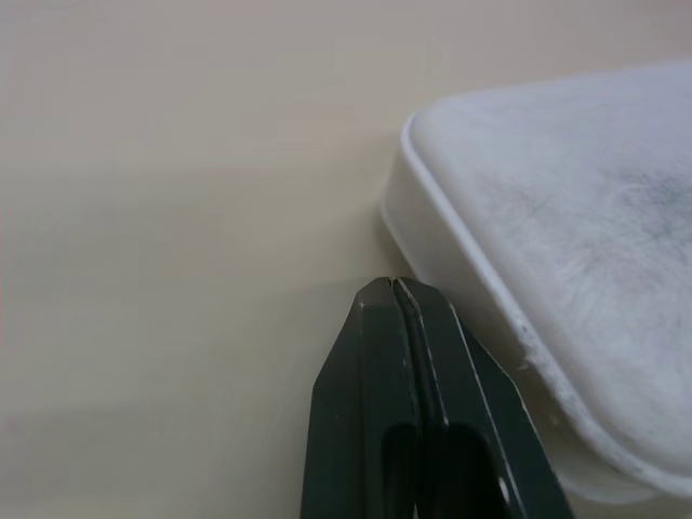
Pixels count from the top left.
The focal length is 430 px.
Where along the depth axis is the point at (475,194), counting from the camera? I need it in cm. Digits only.
Answer: 8
What's the distance to the point at (505,296) from the camera position? I need it in cm. Digits only.
Answer: 7
Please estimate how far the point at (679,356) lies from the point at (450,154). I need it in cm. Digits only.
Answer: 5
Is it the case that the point at (390,378) is closer to the camera than the point at (450,154)?
Answer: Yep
